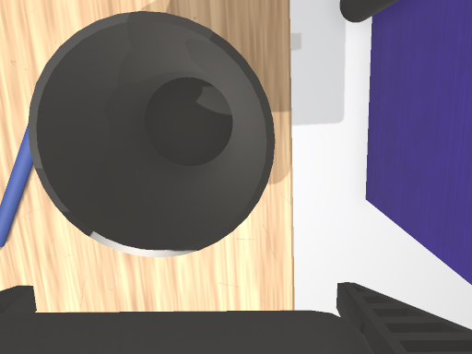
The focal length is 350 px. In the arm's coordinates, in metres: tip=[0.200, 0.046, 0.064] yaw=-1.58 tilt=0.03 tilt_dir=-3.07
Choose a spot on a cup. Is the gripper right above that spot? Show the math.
Cup: pixel (151, 134)
Spot straight below the gripper: (211, 194)
Offset right in the picture ≈ -0.037 m
Offset up in the picture ≈ 0.043 m
Picture right, in the arm's axes = (cos(yaw), sin(yaw)) = (cos(-1.58), sin(-1.58)) = (-0.009, -1.000)
Picture up, in the arm's axes = (-sin(yaw), cos(yaw)) = (1.000, -0.009)
Move = offset right * picture right + offset up * picture up = -0.037 * (-0.009, -1.000) + 0.043 * (1.000, -0.009) = (0.043, 0.037) m
Target = tip + move = (0.200, 0.046) + (0.043, 0.037) = (0.243, 0.083) m
Length of the move = sqrt(0.043^2 + 0.037^2) = 0.057 m
Lined up (within 0.02 m)? 0.057 >= 0.02, so no
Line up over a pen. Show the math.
Pen: pixel (15, 188)
Spot straight below the gripper: (211, 194)
Offset right in the picture ≈ -0.128 m
Offset up in the picture ≈ 0.008 m
Picture right, in the arm's axes = (cos(yaw), sin(yaw)) = (cos(-1.58), sin(-1.58)) = (-0.009, -1.000)
Picture up, in the arm's axes = (-sin(yaw), cos(yaw)) = (1.000, -0.009)
Move = offset right * picture right + offset up * picture up = -0.128 * (-0.009, -1.000) + 0.008 * (1.000, -0.009) = (0.009, 0.128) m
Target = tip + move = (0.200, 0.046) + (0.009, 0.128) = (0.209, 0.174) m
Length of the move = sqrt(0.009^2 + 0.128^2) = 0.128 m
Lined up before moving (within 0.02 m)? 0.128 >= 0.02, so no
